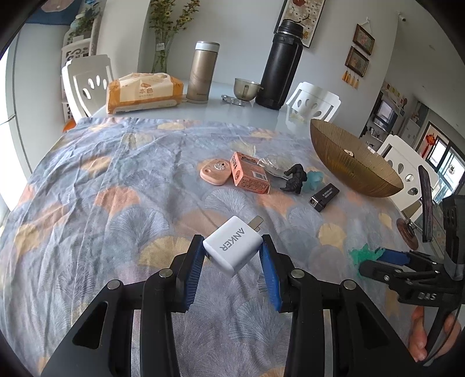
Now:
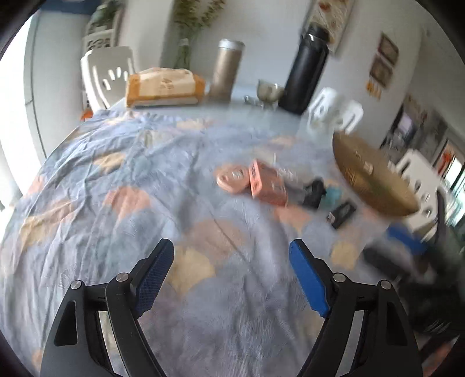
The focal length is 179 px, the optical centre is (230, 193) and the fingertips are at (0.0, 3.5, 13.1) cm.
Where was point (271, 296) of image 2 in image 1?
[263, 277]
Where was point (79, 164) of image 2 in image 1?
[67, 170]
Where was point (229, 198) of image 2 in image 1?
[213, 189]
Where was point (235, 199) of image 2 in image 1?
[219, 190]
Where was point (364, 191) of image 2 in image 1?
[345, 174]
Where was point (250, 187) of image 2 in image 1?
[232, 178]
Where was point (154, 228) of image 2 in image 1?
[144, 221]
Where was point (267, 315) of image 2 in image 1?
[262, 295]
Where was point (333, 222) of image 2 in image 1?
[316, 206]
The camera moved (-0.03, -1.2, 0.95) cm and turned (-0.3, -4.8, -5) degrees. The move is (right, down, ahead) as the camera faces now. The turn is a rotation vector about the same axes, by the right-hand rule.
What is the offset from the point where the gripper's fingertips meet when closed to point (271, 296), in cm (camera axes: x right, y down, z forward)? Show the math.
Same point in image 1: (263, 277)
Lens distortion: too large to triangulate
Depth ≈ 13.1 cm
Right of the camera ≈ 3.5 cm
Down from the camera ≈ 8.7 cm
From the fingertips = (right, down, depth) - fingertips = (3.5, 8.7, 13.1) - (0.0, 3.5, 13.1) = (3.5, 5.2, 0.0) cm
If I closed now, would that point be between the fingertips? no
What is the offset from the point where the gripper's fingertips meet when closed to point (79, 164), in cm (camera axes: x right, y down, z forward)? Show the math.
Same point in image 1: (67, 170)
Lens distortion: too large to triangulate
Depth ≈ 17.7 cm
Right of the camera ≈ -20.5 cm
Down from the camera ≈ -4.0 cm
From the fingertips = (right, down, depth) - fingertips = (-20.5, -4.0, 17.7) - (0.0, 3.5, 13.1) = (-20.5, -7.5, 4.6) cm
If I closed now, would that point be between the fingertips? no
